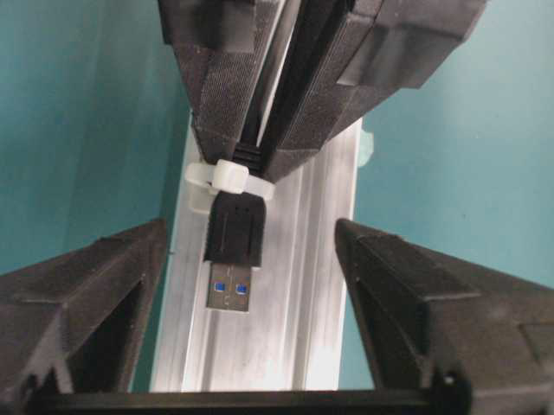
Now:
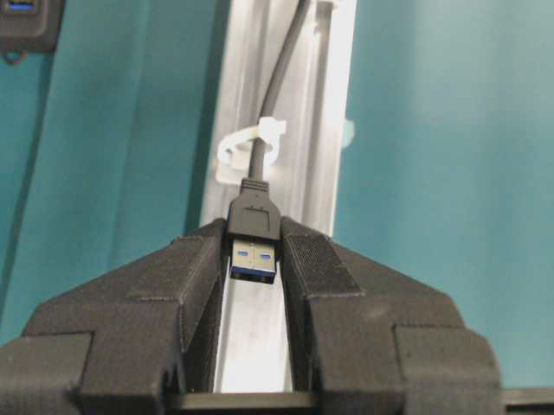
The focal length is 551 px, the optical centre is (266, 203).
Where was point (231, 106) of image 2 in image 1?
hidden
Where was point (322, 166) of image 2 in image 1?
[332, 193]
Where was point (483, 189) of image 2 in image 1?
[540, 220]
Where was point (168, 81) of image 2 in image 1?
[131, 82]
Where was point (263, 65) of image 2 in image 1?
hidden
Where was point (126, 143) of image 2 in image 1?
[76, 162]
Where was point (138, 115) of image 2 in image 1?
[92, 125]
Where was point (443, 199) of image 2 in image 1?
[489, 233]
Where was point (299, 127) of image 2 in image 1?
hidden
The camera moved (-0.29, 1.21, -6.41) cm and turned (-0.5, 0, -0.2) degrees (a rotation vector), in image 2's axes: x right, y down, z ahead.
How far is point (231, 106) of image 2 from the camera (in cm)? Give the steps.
Same point in image 1: hidden, so can't triangulate
Depth by eye: about 25.6 cm
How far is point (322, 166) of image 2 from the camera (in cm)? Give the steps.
Same point in image 1: (332, 193)
Lens distortion: small
With the camera's turn undone = (332, 193) rotated by (0.5, 0, 0.2) degrees = (332, 188)
Shift in y = 188 - 166 = 22 px
Pixels from centre = 188 - 203 = -15 px
Depth = (focal length * move down - pixels from centre * move ahead) / shift = (551 * 1.21 - (-15) * (-6.41)) / 22 = (666.71 - 96.15) / 22 = 570.56 / 22 = 25.9 cm
